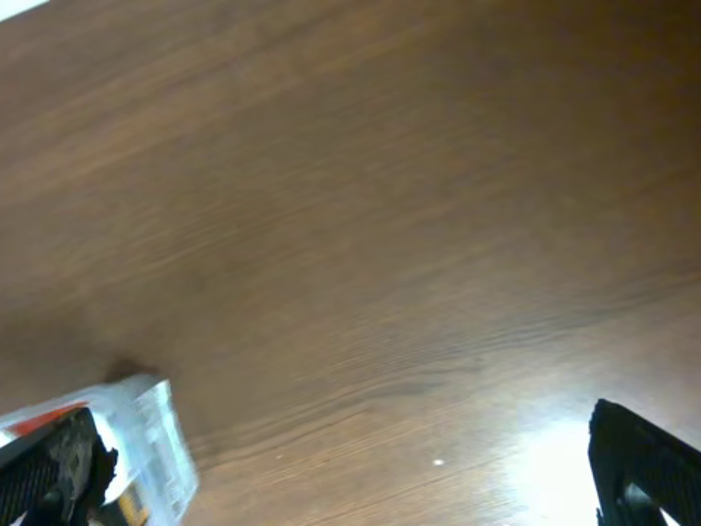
the spot at pixel 310,143 range from camera: 39.1 cm
the spot at pixel 586,455 distance from viewpoint: 9.2 cm
the spot at pixel 603,452 range from camera: 8.7 cm
depth of the spot at pixel 317,149: 39.1 cm
the spot at pixel 367,398 observed depth: 39.3 cm
the spot at pixel 345,227 distance from lens: 39.2 cm
the spot at pixel 297,40 range from camera: 39.1 cm
